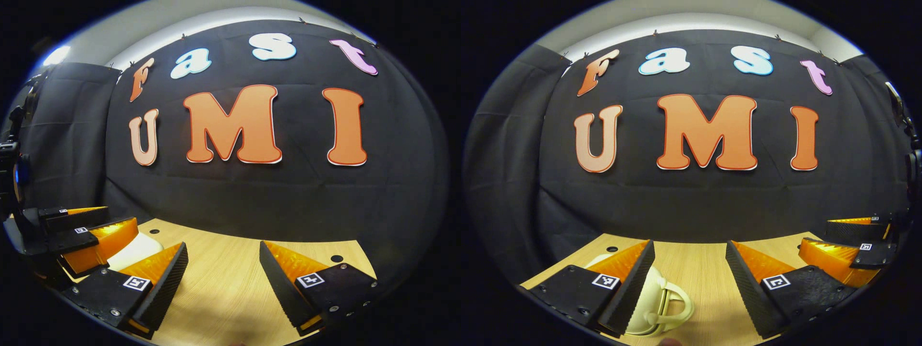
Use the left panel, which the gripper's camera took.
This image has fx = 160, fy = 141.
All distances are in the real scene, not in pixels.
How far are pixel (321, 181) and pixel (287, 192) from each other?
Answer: It comes to 12.4 centimetres.
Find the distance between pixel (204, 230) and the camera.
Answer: It's about 69.8 centimetres away.
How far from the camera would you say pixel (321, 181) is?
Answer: Roughly 44.7 centimetres from the viewpoint.
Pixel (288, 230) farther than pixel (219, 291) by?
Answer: Estimated 22.2 centimetres.
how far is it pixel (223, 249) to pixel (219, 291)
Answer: Roughly 23.1 centimetres.
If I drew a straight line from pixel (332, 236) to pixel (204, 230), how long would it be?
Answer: About 58.8 centimetres, straight-line.
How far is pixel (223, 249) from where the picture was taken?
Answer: Approximately 54.7 centimetres.
